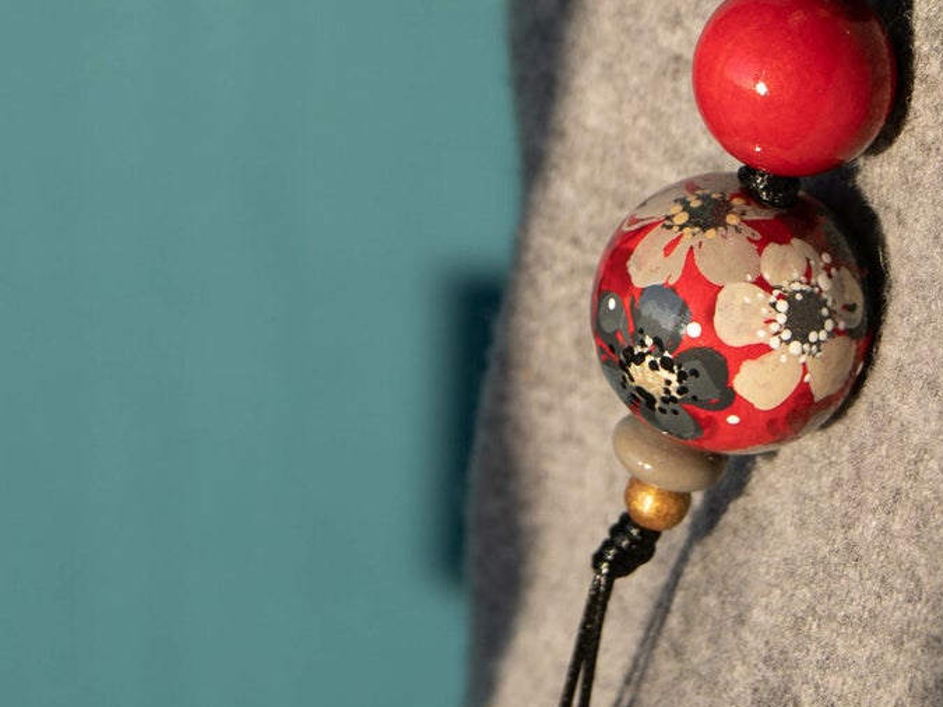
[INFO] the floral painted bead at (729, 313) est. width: 2.4 centimeters
